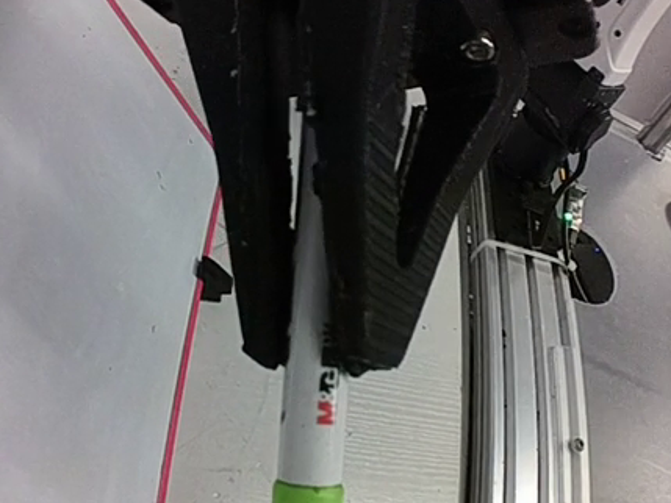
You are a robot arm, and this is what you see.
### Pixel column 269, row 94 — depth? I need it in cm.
approx. 8.6 cm

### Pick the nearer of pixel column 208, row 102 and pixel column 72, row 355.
pixel column 208, row 102

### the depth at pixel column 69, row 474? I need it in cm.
approx. 19.6 cm

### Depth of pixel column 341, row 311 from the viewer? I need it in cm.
approx. 7.5 cm

